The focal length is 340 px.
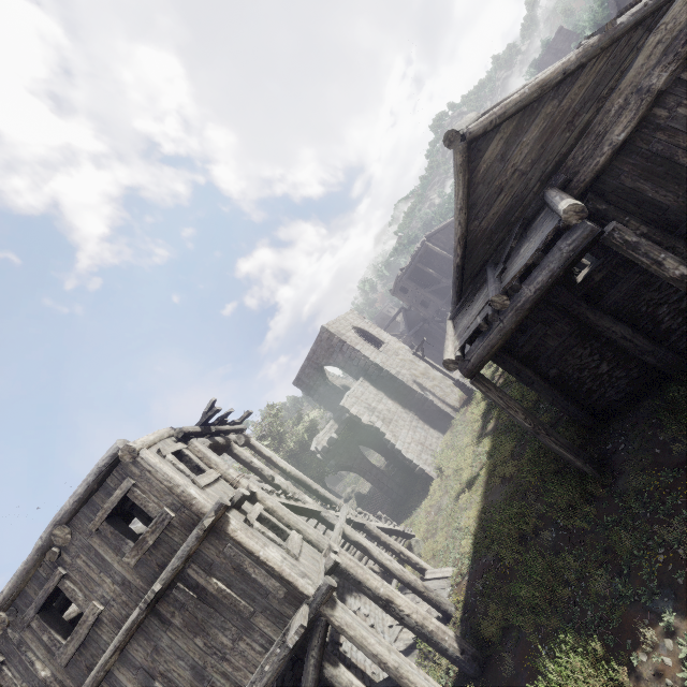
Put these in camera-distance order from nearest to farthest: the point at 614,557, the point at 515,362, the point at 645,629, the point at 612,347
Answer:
the point at 645,629, the point at 614,557, the point at 612,347, the point at 515,362

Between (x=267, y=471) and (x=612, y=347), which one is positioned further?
(x=267, y=471)

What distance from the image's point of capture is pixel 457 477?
17.8m

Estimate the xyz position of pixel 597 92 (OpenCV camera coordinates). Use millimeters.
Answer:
(5540, -5470, 7496)

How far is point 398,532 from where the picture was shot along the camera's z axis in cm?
1600

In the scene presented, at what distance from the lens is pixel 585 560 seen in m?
7.67

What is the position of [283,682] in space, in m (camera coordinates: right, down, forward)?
(-1.52, 8.64, 8.77)

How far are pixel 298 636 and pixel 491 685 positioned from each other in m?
4.96

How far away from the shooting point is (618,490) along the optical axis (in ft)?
26.2

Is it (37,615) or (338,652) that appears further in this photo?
(338,652)

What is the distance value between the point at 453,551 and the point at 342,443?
1072cm

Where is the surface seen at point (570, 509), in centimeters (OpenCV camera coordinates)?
(554, 404, 838)

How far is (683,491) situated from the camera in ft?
21.9

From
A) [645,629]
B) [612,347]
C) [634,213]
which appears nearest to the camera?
[645,629]

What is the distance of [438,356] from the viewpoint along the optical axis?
39375 mm

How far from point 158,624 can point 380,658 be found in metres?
4.70

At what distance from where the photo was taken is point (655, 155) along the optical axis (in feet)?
24.4

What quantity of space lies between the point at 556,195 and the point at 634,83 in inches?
99.7

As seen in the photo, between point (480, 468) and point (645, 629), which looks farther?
point (480, 468)

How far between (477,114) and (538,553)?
13660 millimetres

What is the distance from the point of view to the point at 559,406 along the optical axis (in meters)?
10.4

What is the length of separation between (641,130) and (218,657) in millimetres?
14248

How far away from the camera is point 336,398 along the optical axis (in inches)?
1058
